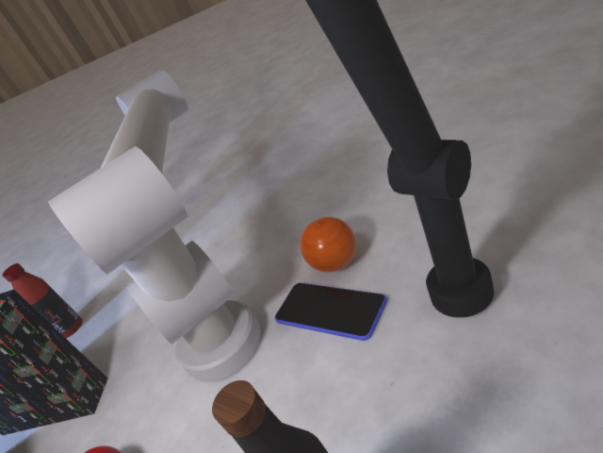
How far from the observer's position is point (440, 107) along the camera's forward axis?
965 mm

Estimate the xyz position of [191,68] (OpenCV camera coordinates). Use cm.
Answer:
(-47.3, -68.0, 202.5)

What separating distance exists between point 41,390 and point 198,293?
269 mm

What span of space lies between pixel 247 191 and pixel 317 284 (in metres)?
0.368

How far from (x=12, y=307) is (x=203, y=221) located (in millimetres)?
429

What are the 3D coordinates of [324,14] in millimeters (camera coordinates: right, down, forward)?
(16, -149, 331)

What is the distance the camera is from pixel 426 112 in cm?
41.4

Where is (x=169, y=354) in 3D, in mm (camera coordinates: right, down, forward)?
(-198, 191, 703)

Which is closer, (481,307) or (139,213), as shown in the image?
(139,213)

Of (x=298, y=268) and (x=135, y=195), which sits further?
(x=298, y=268)

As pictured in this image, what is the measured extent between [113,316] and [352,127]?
24.42 inches

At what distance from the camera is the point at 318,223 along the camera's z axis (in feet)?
2.208

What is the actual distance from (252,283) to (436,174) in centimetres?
40.2

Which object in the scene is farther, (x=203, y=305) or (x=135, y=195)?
(x=203, y=305)

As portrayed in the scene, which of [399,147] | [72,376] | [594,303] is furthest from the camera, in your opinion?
[72,376]

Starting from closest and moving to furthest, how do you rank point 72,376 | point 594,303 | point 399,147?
point 399,147 < point 594,303 < point 72,376

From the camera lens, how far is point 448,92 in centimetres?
100.3

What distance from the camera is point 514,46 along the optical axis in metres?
1.047

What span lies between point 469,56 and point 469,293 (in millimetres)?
758

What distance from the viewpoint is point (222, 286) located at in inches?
23.01

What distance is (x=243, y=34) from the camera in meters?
2.152

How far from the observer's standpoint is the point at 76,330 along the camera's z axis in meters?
0.839

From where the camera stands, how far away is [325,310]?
64.1 centimetres
